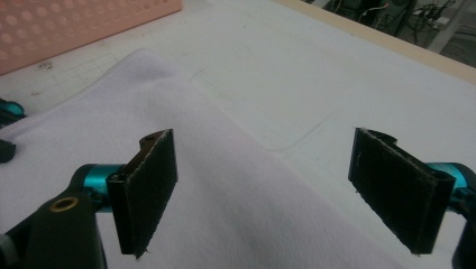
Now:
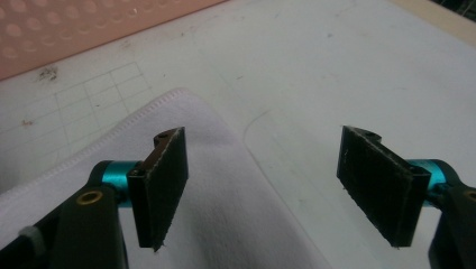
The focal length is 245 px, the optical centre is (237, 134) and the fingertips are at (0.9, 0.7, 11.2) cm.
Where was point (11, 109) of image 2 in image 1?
[20, 87]
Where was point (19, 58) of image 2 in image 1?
[24, 55]
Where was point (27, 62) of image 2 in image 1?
[29, 57]
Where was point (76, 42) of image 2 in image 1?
[65, 43]
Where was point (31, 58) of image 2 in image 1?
[33, 55]
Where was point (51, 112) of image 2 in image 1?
[52, 86]
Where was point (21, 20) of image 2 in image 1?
[28, 26]
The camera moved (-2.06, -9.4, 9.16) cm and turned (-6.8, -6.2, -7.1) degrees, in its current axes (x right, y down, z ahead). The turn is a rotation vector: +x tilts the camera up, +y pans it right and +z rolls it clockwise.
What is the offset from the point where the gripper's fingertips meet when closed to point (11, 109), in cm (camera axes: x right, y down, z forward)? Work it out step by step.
Same point in image 1: (20, 87)
Lens distortion: small
Corrected for the turn = (20, 87) rotated by (6.8, 6.2, 7.1) degrees = (65, 37)
Shift in y = 37 − 109 = -72 px
Pixels from centre = 37 − 134 = -97 px
Depth = (focal length × move down − pixels from centre × move ahead) ÷ shift = (245 × (-9.4) − (-97) × 9.16) ÷ (-72) = (-2303 − (-888.52)) ÷ (-72) = -1414.48 ÷ (-72) = 19.6 cm
Right of the camera ≈ -18.3 cm
Down from the camera ≈ -2.0 cm
From the fingertips = (right, down, depth) − fingertips = (-18.3, -2.0, 19.6) − (0.9, 0.7, 11.2) = (-19.2, -2.7, 8.4) cm
Would the fingertips close on that exact spot? no
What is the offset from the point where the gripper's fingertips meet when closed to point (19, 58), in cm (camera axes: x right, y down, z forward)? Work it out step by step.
Same point in image 1: (24, 55)
Lens distortion: small
Corrected for the turn = (24, 55) rotated by (6.8, 6.2, 7.1) degrees = (70, 6)
Shift in y = 6 − 58 = -52 px
Pixels from centre = 6 − 134 = -128 px
Depth = (focal length × move down − pixels from centre × move ahead) ÷ shift = (245 × (-9.4) − (-128) × 9.16) ÷ (-52) = (-2303 − (-1172.48)) ÷ (-52) = -1130.52 ÷ (-52) = 21.7 cm
Right of the camera ≈ -19.5 cm
Down from the camera ≈ -6.8 cm
From the fingertips = (right, down, depth) − fingertips = (-19.5, -6.8, 21.7) − (0.9, 0.7, 11.2) = (-20.4, -7.5, 10.5) cm
Would the fingertips close on that exact spot? no
